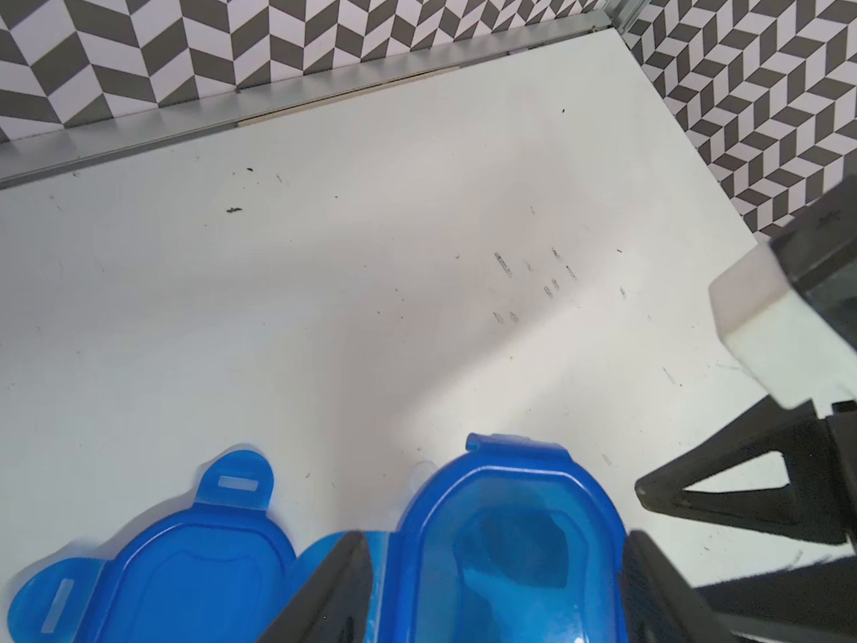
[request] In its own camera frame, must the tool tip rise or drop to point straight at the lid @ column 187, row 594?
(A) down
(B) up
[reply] A
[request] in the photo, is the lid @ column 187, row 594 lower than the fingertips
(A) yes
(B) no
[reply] A
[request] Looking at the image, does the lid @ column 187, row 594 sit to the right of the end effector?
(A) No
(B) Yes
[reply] A
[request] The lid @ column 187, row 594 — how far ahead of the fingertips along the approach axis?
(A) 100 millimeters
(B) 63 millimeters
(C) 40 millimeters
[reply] B
